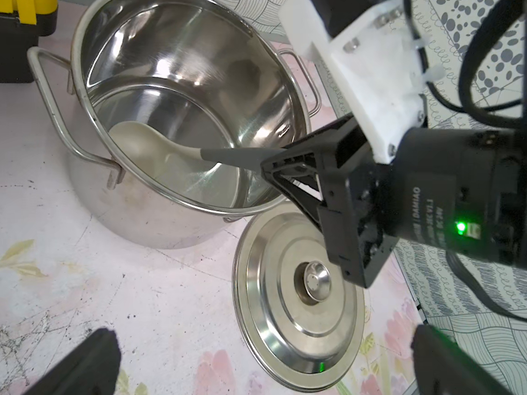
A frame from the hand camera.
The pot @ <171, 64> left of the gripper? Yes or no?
Yes.
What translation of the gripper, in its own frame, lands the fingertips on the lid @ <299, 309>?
0.05 meters to the right; 0.30 meters down; 0.26 meters forward.
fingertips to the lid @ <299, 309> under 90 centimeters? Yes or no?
Yes.
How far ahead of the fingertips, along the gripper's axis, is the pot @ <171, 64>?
0.41 meters.
